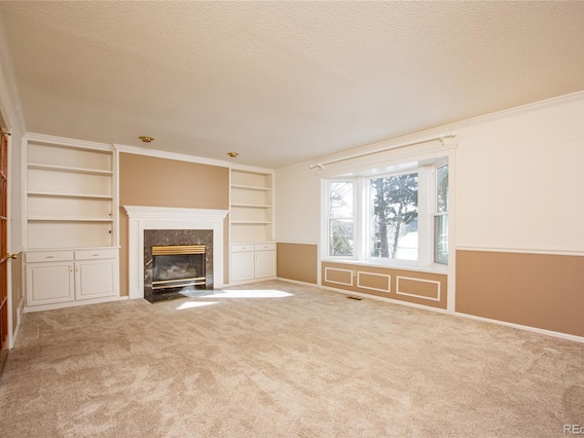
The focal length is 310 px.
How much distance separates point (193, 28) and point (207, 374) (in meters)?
2.49

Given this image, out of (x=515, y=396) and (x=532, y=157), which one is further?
(x=532, y=157)

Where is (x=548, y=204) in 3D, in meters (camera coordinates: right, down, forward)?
(2.69, -0.16, 3.13)

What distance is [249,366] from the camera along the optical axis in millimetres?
2528

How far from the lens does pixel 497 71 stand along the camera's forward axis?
254 cm

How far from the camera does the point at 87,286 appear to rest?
4634 millimetres

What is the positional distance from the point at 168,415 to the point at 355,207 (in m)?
4.44

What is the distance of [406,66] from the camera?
247 cm

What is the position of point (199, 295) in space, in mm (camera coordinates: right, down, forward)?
(-1535, 1285, 5201)

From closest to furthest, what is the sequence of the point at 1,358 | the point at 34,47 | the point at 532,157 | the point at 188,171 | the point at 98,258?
the point at 34,47, the point at 1,358, the point at 532,157, the point at 98,258, the point at 188,171

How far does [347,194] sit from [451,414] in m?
4.24

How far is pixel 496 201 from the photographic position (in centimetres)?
352

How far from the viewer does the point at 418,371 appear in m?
2.39

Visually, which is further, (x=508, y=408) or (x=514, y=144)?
(x=514, y=144)

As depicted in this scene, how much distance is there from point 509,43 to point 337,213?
3.92 m

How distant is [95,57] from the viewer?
238 cm

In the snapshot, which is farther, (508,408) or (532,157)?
(532,157)

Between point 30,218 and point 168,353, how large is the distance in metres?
3.22

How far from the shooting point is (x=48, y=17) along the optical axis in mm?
1969

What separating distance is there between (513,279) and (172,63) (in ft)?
13.2

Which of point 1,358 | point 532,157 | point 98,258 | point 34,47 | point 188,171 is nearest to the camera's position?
point 34,47

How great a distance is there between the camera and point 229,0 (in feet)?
5.86

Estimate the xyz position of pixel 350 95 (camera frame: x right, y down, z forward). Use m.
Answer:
(0.58, -1.22, 3.00)
